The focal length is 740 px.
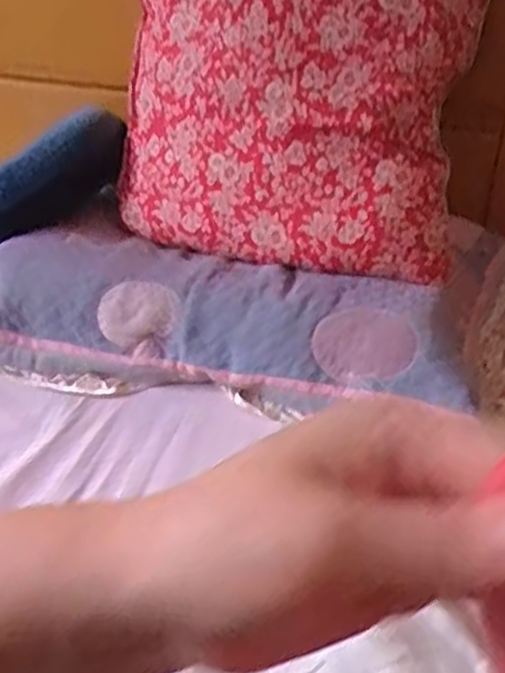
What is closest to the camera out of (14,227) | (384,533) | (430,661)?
(384,533)

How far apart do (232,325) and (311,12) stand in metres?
0.377

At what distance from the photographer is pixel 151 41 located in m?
0.969

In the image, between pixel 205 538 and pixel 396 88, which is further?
pixel 396 88

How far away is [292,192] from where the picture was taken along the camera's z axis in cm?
88.9

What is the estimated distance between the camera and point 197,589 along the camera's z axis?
19.6 centimetres

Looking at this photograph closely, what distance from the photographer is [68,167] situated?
1011mm

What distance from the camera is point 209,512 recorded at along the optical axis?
19.4 centimetres

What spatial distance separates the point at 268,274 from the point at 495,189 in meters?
0.358

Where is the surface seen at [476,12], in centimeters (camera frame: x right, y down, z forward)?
(26.5, -38.3, 89.0)

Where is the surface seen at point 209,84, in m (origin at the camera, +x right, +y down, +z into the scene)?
(-0.053, -0.305, 0.908)

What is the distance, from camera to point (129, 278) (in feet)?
3.027

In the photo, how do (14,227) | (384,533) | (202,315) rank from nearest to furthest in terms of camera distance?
(384,533), (202,315), (14,227)

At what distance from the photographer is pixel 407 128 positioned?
86.9 centimetres

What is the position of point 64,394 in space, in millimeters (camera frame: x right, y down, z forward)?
(-225, 70, 887)

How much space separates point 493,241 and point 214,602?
93.3 centimetres

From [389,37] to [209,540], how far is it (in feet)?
2.633

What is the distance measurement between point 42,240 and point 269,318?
343 millimetres

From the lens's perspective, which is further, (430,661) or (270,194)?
(270,194)

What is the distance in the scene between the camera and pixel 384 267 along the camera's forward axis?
2.886ft

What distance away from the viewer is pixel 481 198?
102.6 cm

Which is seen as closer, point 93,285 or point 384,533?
point 384,533

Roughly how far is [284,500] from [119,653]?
76 millimetres
